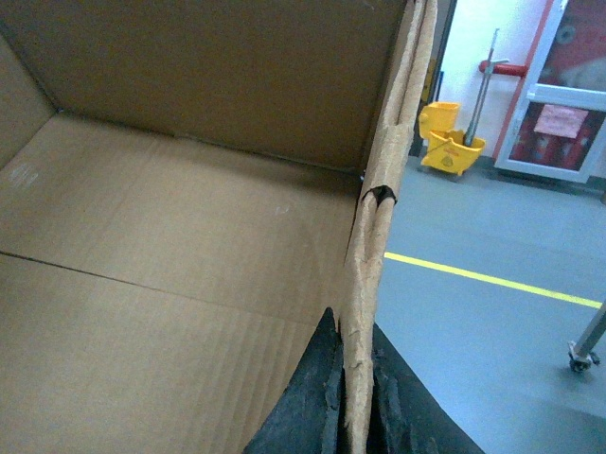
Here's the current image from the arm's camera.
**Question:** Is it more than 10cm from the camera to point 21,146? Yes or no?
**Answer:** Yes

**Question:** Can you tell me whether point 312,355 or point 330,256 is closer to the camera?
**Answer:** point 312,355

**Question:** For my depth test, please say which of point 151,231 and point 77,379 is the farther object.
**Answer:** point 151,231

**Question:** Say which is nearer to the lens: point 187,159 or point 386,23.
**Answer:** point 386,23

